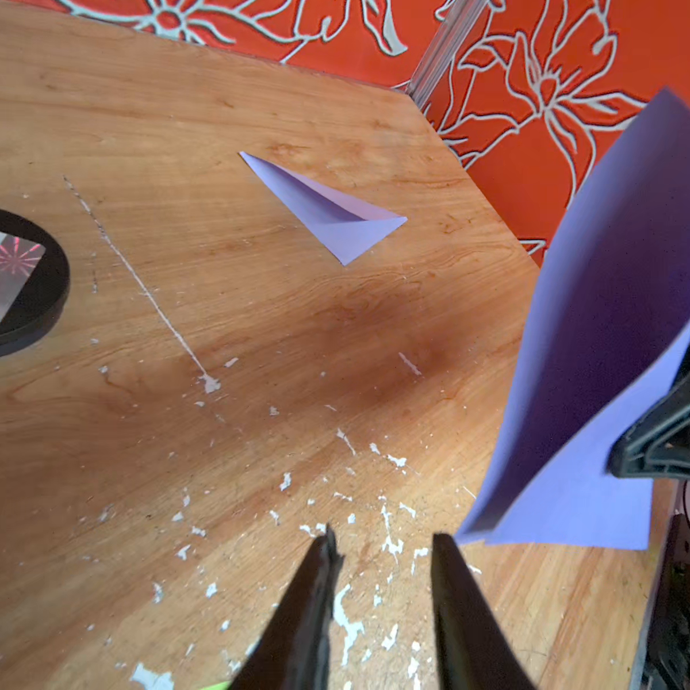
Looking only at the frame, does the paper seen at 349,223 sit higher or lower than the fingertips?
Higher
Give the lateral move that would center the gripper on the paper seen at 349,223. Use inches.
Left 1.3 in
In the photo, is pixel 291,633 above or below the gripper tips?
Below
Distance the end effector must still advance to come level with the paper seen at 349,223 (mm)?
Approx. 365 mm
